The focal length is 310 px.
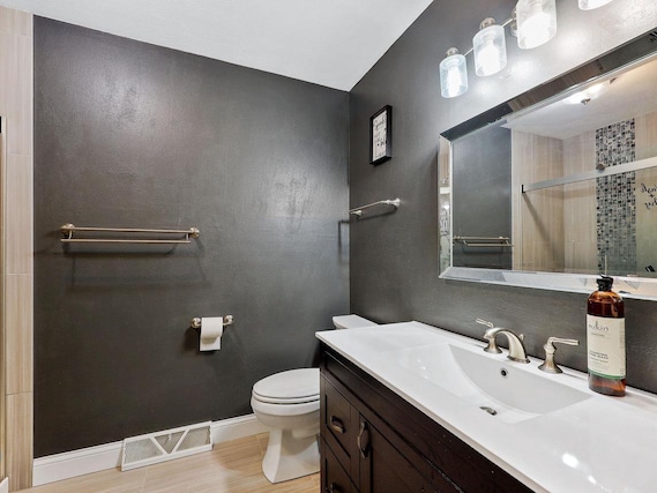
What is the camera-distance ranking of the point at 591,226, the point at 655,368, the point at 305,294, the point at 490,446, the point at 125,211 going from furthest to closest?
the point at 305,294 > the point at 125,211 > the point at 591,226 > the point at 655,368 > the point at 490,446

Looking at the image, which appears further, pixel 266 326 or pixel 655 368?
pixel 266 326

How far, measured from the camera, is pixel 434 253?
1.48 m

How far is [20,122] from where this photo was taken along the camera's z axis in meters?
1.60

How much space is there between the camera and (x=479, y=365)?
1.04m

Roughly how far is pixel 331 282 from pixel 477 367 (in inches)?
51.0

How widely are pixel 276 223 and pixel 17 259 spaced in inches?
52.4

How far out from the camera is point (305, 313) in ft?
7.11

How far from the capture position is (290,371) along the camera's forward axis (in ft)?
6.36

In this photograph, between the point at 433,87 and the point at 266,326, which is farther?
the point at 266,326

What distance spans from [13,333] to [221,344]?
990mm

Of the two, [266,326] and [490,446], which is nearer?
[490,446]

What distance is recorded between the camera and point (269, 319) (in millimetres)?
2074

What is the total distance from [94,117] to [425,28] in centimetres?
181

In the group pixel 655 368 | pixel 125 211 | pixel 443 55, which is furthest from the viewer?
pixel 125 211

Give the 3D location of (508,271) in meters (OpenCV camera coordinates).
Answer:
(0.64, 0.09, 1.10)

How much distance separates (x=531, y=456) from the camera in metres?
0.50

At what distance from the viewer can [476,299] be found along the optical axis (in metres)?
1.24

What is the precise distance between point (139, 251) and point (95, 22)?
124cm

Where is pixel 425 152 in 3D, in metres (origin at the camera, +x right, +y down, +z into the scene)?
(0.48, -0.46, 1.54)

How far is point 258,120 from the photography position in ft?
6.81

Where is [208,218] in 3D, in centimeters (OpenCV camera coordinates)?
(-74, -17, 194)

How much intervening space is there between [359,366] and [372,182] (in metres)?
1.32
